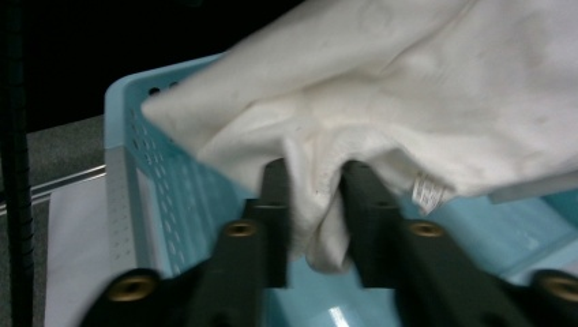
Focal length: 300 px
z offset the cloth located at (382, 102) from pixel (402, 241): 2.1 inches
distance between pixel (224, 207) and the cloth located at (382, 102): 6.0 inches
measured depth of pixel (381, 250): 3.0 inches
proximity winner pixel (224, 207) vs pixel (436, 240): Pixel (436, 240)
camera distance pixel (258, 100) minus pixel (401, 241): 2.3 inches
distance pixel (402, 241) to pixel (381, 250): 0.4 inches
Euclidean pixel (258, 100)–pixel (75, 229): 7.6 inches
